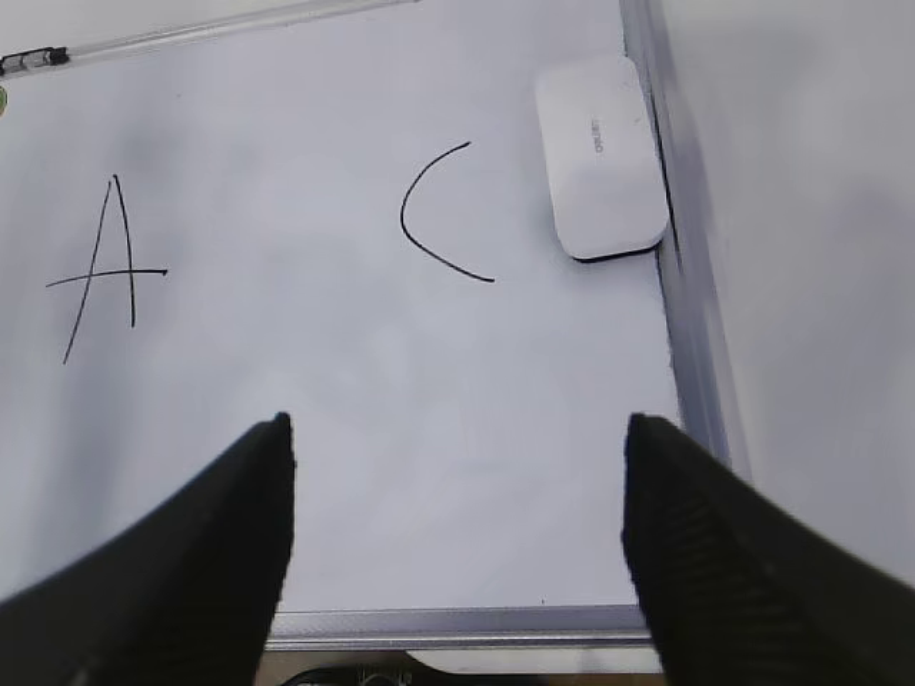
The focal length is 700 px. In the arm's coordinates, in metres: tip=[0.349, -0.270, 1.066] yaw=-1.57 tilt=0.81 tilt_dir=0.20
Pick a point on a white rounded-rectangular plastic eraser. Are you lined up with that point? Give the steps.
White rounded-rectangular plastic eraser: at (608, 193)
Going straight down, the gripper lands at: (550, 542)
Gap right in the image: about 0.045 m
Gap up in the image: about 0.182 m
Image right, in the arm's axes = (cos(yaw), sin(yaw)) = (cos(-1.57), sin(-1.57)) = (0.001, -1.000)
Image up, in the arm's axes = (-sin(yaw), cos(yaw)) = (1.000, 0.001)
Move = gap right * image right + gap up * image up = 0.045 * (0.001, -1.000) + 0.182 * (1.000, 0.001) = (0.182, -0.045) m
Target = tip + move = (0.349, -0.270) + (0.182, -0.045) = (0.531, -0.315) m
Length of the move = sqrt(0.182^2 + (-0.045)^2) = 0.187 m
Lined up (within 0.02 m)? 0.187 >= 0.02, so no
